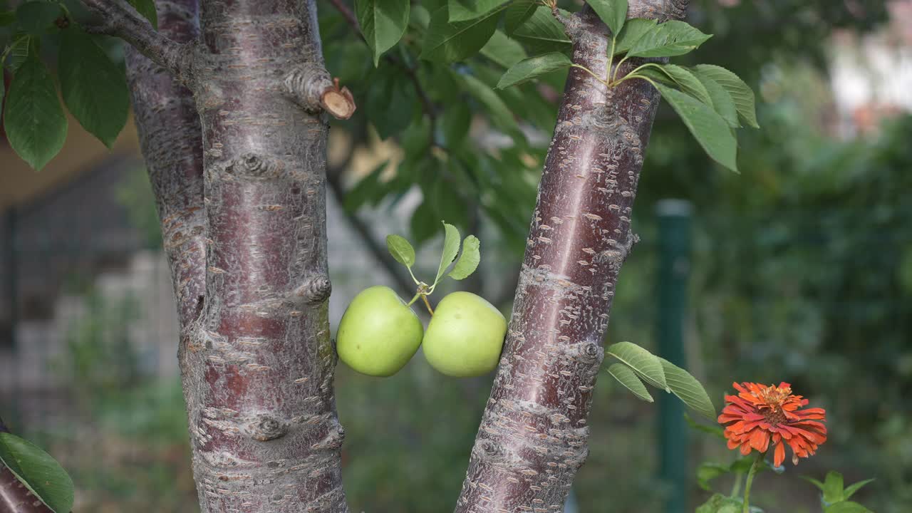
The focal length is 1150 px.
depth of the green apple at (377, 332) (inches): 35
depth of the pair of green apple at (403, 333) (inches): 35
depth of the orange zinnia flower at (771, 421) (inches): 35
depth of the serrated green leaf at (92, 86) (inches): 37
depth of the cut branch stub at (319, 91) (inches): 32
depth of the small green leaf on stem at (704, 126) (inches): 31
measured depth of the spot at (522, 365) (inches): 34
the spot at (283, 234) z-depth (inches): 33
